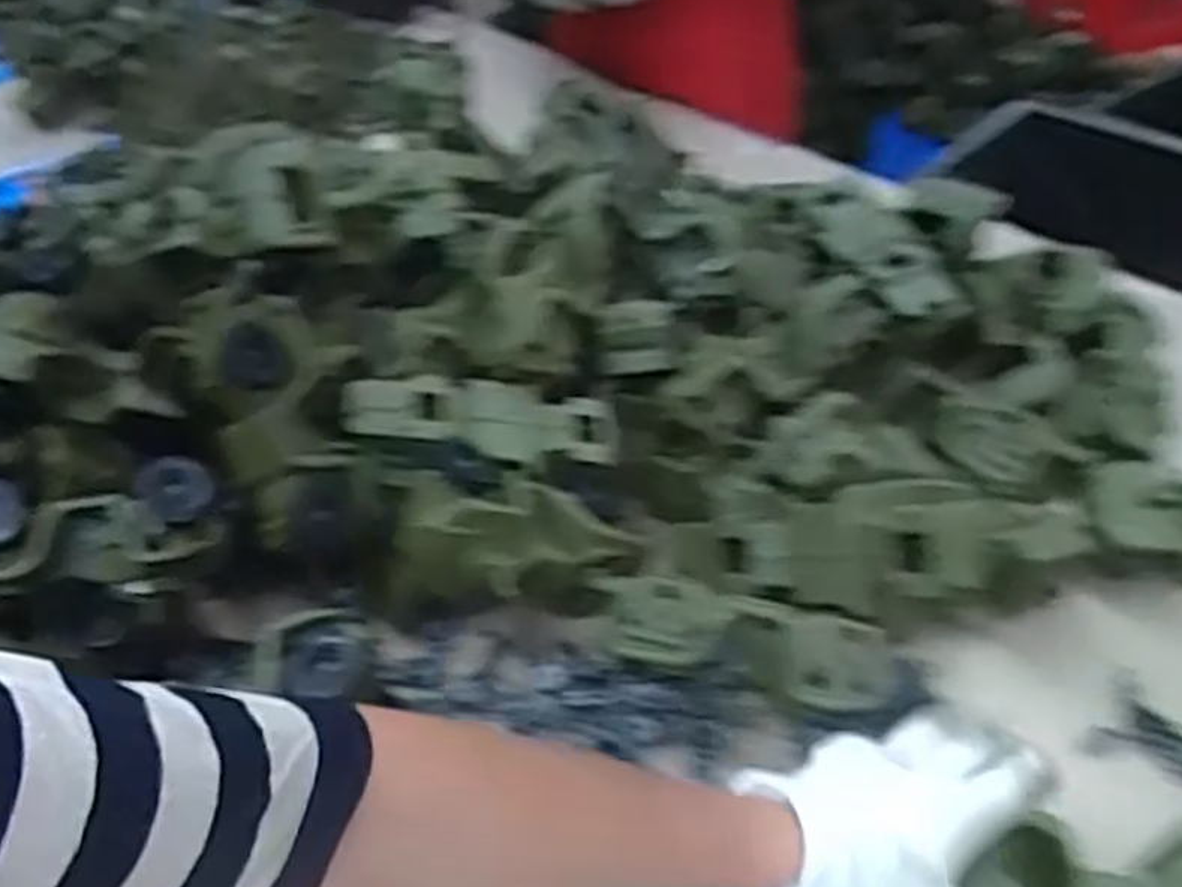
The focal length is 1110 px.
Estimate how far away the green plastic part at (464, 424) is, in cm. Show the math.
Edges: (342, 396), (618, 445)
Actual span ≈ 19.3 cm
Span in pixels = √((618 - 342)² + (445 - 396)²) = 280 px
Depth = focal length × actual span / span in pixels = 1110 × 19.3 / 280 = 76.5 cm
